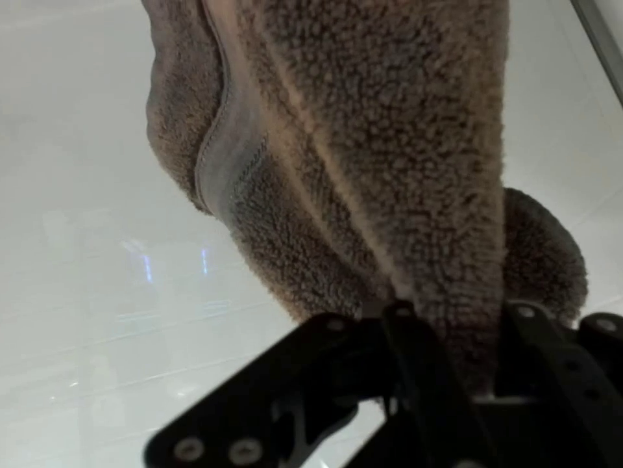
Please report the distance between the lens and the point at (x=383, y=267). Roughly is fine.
About 13 cm.
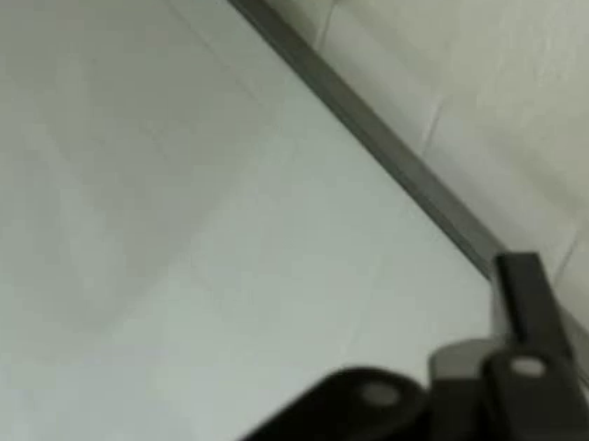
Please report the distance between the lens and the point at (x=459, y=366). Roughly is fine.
About 14 cm.
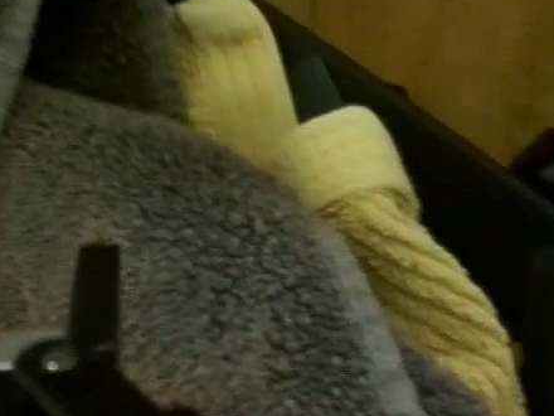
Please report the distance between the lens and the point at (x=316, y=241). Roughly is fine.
About 21 cm.
